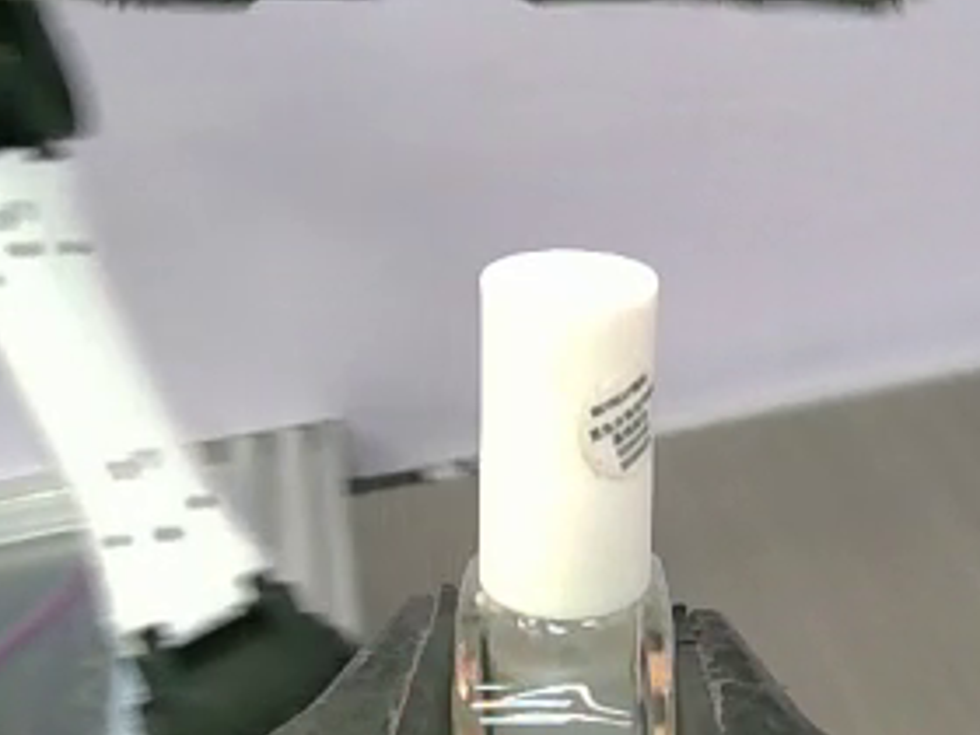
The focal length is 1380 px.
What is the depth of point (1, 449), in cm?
82.3
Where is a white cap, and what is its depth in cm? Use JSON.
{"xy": [568, 320], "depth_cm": 11.3}
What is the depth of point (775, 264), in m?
0.868
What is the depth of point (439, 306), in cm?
83.7
